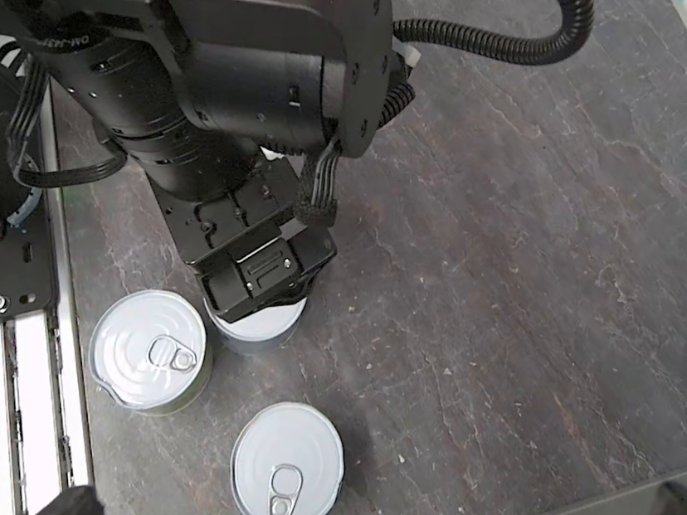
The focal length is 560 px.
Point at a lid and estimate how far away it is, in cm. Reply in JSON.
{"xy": [290, 449], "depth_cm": 37.4}
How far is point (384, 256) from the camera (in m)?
0.499
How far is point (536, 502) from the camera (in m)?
0.449
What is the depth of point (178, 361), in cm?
38.0
